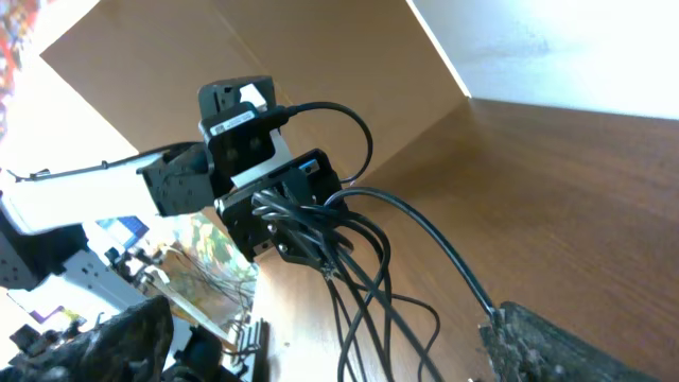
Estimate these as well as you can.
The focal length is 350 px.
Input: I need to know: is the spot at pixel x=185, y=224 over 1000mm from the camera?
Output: Yes
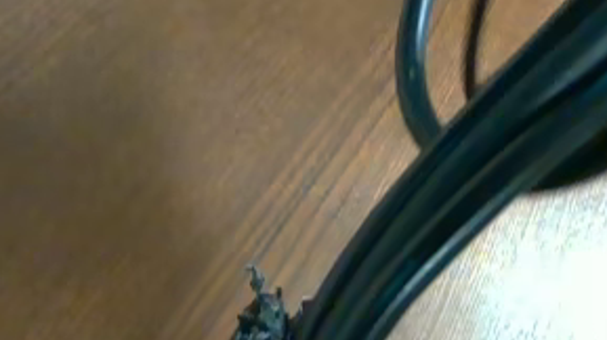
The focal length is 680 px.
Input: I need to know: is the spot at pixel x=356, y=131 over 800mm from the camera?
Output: No
